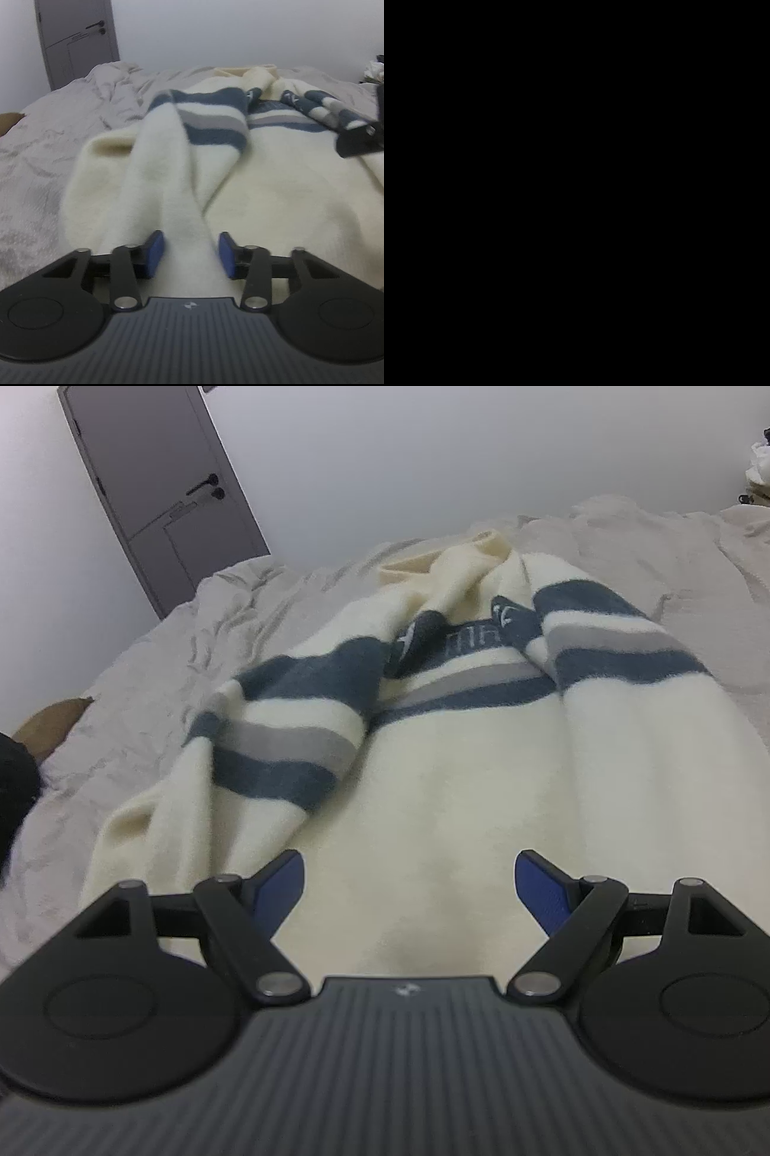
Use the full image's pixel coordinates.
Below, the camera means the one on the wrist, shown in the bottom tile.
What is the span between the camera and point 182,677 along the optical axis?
625 mm

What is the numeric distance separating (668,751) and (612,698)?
49mm

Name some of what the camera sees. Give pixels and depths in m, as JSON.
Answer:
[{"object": "cream sweater", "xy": [462, 813], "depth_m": 0.260}]

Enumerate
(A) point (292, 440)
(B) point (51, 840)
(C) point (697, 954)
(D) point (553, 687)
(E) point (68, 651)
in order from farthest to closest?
(E) point (68, 651) > (A) point (292, 440) > (B) point (51, 840) > (D) point (553, 687) > (C) point (697, 954)

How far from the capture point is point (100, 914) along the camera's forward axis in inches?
2.86

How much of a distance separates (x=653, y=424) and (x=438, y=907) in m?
1.182

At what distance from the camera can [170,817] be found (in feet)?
0.920

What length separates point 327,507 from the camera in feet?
3.953

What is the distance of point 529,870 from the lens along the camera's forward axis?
0.122 metres

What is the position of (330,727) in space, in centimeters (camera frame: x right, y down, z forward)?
(-4.0, -3.2, 32.3)

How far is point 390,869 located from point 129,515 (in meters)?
2.071

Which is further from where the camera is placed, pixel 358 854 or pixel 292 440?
pixel 292 440

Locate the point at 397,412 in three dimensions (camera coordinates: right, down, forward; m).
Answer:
(0.018, -0.970, 0.903)

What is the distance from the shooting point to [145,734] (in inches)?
21.83

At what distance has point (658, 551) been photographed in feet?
1.392

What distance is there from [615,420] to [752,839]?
1.112 m

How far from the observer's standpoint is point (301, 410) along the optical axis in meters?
0.973

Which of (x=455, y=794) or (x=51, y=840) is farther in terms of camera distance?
(x=51, y=840)
